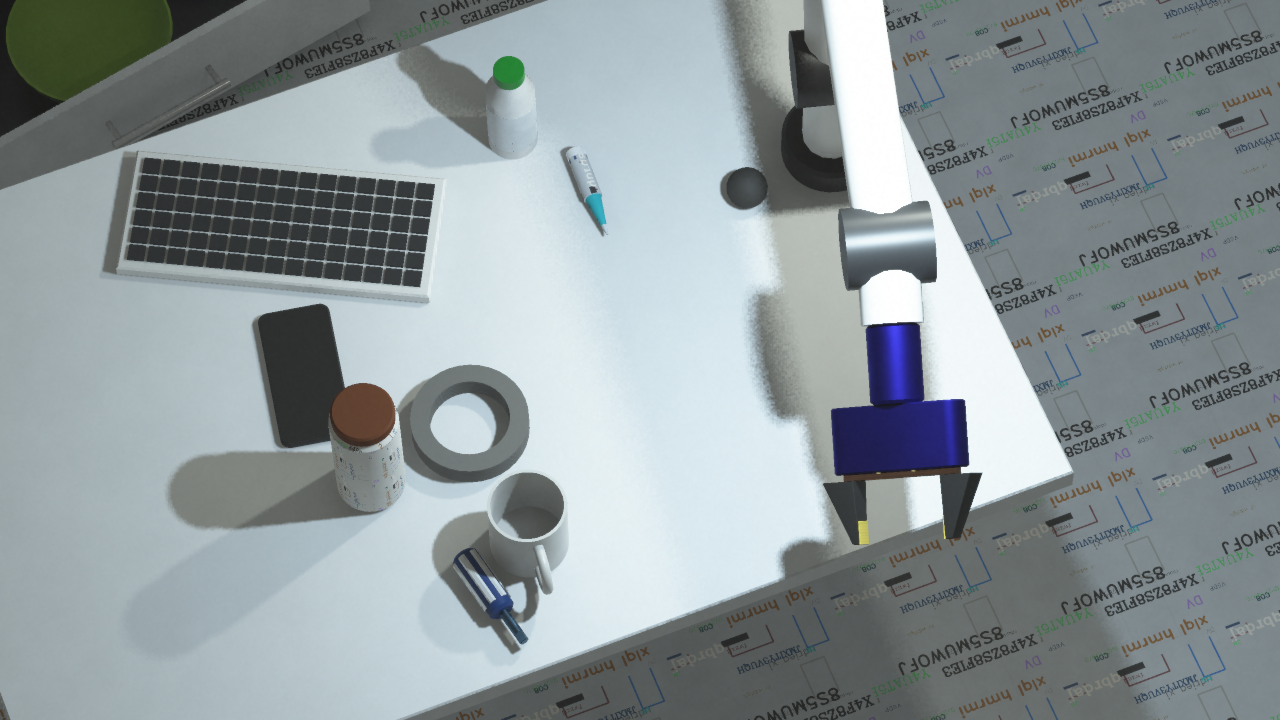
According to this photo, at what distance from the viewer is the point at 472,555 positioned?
15.463ft

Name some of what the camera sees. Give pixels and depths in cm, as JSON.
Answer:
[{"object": "marker", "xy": [587, 183], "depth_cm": 489.8}]

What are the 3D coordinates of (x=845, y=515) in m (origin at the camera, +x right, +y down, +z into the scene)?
(0.183, 0.138, 4.539)

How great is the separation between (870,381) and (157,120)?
1593 mm

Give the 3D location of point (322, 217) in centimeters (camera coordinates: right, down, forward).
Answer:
(-30.4, -13.6, 488.5)

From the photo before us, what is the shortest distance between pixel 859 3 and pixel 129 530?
0.847 meters

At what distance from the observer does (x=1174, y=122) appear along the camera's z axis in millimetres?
5984

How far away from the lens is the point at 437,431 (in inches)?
188.97

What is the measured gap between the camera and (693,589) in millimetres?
4724

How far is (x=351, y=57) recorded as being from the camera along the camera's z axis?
603.3 centimetres

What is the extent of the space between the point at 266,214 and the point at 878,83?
0.674 meters

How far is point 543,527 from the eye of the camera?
15.582ft

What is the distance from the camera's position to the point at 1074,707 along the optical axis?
564.9 centimetres

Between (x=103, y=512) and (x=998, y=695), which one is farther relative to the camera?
(x=998, y=695)

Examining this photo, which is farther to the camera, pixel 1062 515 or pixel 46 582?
pixel 1062 515

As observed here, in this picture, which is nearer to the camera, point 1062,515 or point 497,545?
point 497,545

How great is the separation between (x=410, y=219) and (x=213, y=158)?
203mm

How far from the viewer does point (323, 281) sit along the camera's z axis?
191.23 inches
